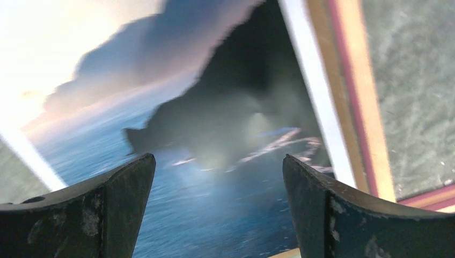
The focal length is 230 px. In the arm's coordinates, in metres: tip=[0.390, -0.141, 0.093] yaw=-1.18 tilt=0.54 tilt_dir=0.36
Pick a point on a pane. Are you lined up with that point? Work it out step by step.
Pane: pixel (410, 25)
Spot straight below the gripper: (219, 122)
Gap right in the image ≈ 0.158 m
Gap up in the image ≈ 0.084 m
Image right, in the arm's axes = (cos(yaw), sin(yaw)) = (cos(-1.18), sin(-1.18)) = (0.381, -0.925)
Image up, in the arm's axes = (-sin(yaw), cos(yaw)) = (0.925, 0.381)
Move = gap right · image right + gap up · image up = 0.158 · (0.381, -0.925) + 0.084 · (0.925, 0.381) = (0.138, -0.114) m
Target = tip + move = (0.390, -0.141) + (0.138, -0.114) = (0.528, -0.255) m
Length of the move = √(0.138² + (-0.114)²) = 0.179 m
Lined up (within 0.02 m)? 0.179 ≥ 0.02, so no
